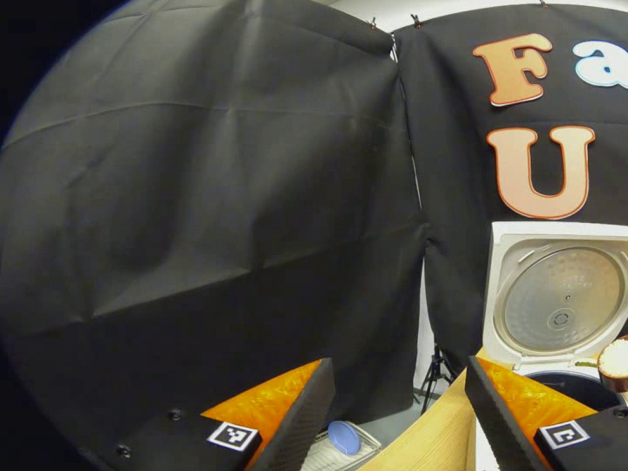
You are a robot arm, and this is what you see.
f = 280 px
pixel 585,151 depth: 43.5 cm
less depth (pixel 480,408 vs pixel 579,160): pixel 480,408
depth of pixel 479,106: 71.4 cm
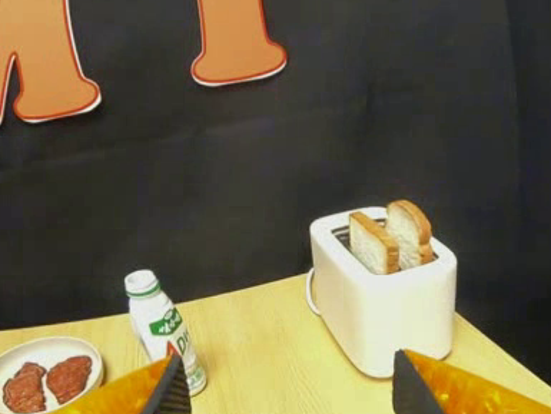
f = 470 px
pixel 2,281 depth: 76.4 cm
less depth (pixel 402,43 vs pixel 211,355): pixel 211,355
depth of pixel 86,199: 75.2 cm
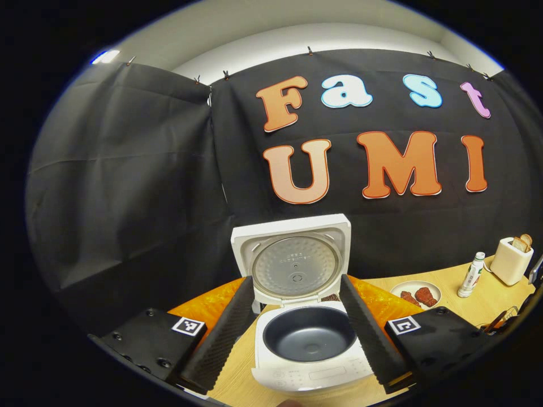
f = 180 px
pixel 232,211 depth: 106.4 cm
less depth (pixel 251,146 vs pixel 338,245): pixel 338,245
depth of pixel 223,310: 9.0 cm
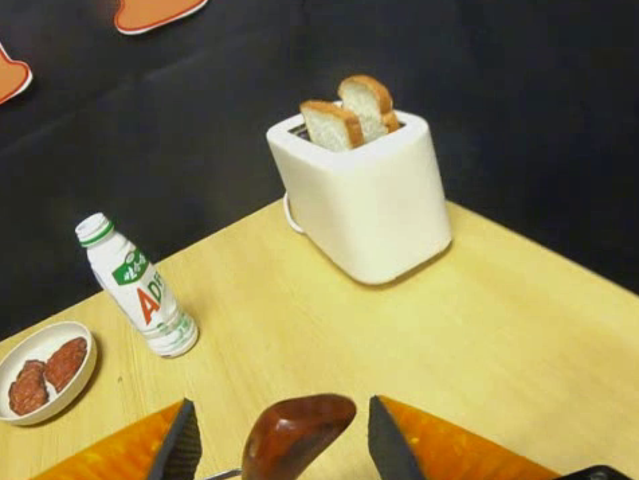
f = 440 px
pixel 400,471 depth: 10.4 cm
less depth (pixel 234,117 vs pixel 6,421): pixel 6,421
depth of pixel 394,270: 41.5 cm
